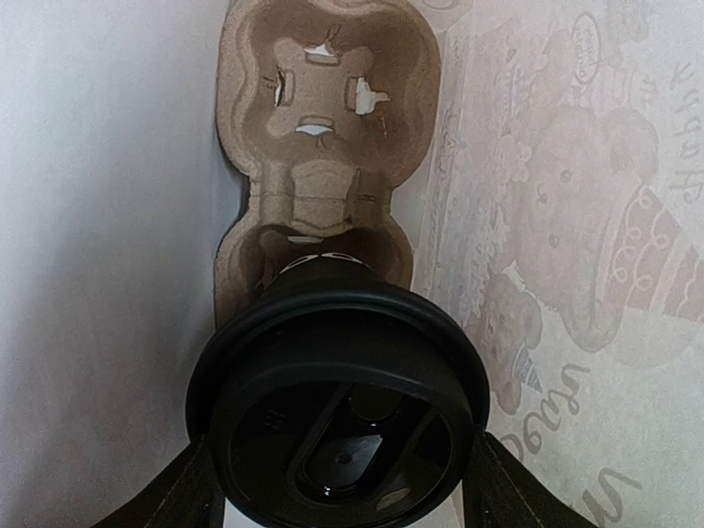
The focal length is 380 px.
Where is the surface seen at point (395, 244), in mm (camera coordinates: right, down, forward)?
(32, -12, 220)

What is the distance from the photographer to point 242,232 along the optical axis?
220 mm

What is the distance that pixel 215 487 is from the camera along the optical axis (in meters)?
0.08

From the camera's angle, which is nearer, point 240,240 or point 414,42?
point 414,42

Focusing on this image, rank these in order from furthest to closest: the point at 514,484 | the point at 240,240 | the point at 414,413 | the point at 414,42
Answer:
the point at 240,240
the point at 414,42
the point at 414,413
the point at 514,484

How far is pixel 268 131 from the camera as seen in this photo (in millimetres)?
214

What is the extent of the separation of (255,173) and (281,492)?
0.17m

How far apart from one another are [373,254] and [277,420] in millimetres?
155

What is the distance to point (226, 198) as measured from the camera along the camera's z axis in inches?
8.36

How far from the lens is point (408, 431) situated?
8.6 cm

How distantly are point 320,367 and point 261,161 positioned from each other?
0.523 ft

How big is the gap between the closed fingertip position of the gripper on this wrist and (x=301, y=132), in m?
0.19

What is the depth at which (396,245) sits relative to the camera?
22.0cm

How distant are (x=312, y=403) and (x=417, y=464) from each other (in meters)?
0.03

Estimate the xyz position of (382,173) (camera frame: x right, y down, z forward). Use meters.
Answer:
(0.023, -0.053, 0.212)

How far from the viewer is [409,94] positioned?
19.7 centimetres

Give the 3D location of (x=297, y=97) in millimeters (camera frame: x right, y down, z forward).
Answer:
(-27, -103, 215)

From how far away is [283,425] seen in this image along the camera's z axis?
0.08m

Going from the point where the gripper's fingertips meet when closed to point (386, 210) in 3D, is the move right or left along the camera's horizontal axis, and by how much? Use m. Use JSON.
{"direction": "right", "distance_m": 0.026}

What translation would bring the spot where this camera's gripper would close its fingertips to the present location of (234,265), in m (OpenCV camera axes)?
(-0.066, -0.051, 0.130)

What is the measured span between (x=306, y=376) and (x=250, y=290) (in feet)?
0.54

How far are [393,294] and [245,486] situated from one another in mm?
65

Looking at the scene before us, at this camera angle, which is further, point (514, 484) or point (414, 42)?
point (414, 42)

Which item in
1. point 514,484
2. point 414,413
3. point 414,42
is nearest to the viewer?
point 514,484

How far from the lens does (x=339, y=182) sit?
21.5cm

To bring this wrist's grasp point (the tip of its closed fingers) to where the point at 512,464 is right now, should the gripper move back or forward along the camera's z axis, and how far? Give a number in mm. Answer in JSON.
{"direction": "back", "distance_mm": 24}

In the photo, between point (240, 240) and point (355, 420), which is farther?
point (240, 240)
